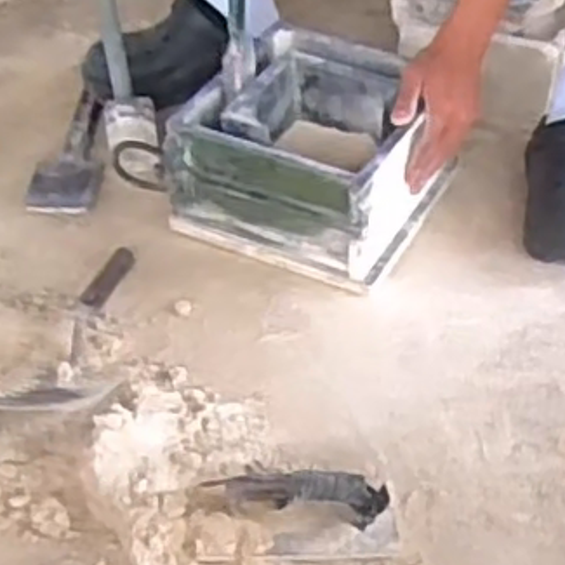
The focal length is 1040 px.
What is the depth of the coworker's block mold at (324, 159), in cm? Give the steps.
Edges: (178, 110), (438, 199)
Real size: about 30.1 cm
Size in the image = sqrt((438 - 178)^2 + (199 - 110)^2) = 275 px
Depth = focal length * real size / size in the image = 1040 * 30.1 / 275 = 113.8 cm
